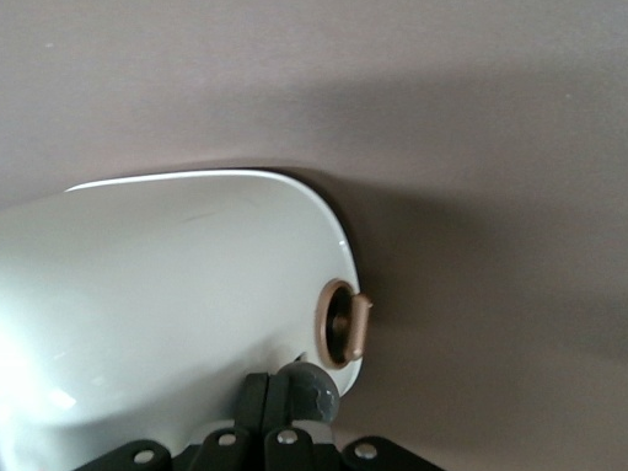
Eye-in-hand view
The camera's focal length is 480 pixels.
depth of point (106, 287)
13.6 cm

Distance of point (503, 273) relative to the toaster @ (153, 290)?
15.2 cm

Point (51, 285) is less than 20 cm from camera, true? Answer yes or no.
Yes

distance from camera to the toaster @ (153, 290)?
14.2 cm

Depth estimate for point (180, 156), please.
27.9 cm

